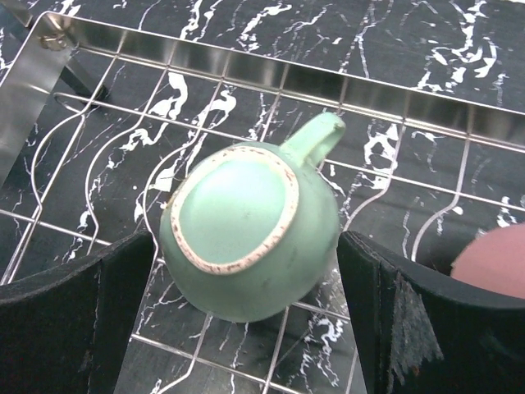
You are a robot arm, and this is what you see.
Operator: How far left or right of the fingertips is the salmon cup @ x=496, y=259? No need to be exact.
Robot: Right by 11 cm.
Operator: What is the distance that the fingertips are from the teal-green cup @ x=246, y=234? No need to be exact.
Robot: 3 cm.
